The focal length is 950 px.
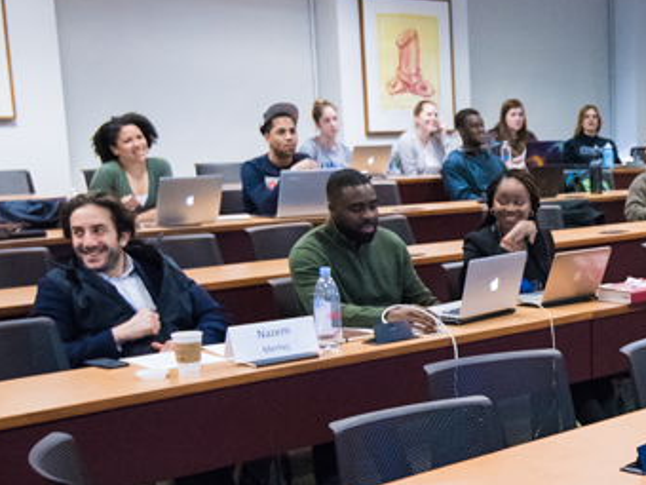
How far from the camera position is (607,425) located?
7.14 ft

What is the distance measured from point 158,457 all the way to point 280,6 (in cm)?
733

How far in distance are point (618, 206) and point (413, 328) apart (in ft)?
14.5

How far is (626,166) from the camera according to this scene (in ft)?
30.2

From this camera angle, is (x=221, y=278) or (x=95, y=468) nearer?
(x=95, y=468)

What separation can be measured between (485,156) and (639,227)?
158 cm

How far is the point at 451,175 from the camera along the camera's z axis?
6.79m

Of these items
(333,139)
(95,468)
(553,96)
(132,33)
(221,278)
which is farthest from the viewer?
(553,96)

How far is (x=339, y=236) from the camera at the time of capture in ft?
12.0

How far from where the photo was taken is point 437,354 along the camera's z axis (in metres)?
2.99

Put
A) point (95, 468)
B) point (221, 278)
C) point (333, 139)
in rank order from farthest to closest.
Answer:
point (333, 139)
point (221, 278)
point (95, 468)

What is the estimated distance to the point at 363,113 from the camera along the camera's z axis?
9.37 meters

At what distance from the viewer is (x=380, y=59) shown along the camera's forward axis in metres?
9.43

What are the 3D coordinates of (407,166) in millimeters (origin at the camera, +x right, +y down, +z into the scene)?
(683, -613, 7652)

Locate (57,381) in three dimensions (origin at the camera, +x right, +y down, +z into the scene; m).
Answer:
(-0.73, 0.39, 2.73)

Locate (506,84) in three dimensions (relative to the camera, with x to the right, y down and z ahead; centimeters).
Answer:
(221, -191, 1136)

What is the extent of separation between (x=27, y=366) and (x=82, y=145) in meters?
5.68

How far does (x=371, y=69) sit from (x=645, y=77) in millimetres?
4823

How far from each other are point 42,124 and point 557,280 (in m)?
5.59

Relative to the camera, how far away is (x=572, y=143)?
29.4 feet

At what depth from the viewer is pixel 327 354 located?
2.84 meters

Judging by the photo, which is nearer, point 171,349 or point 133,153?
point 171,349

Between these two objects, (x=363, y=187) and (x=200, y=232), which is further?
(x=200, y=232)
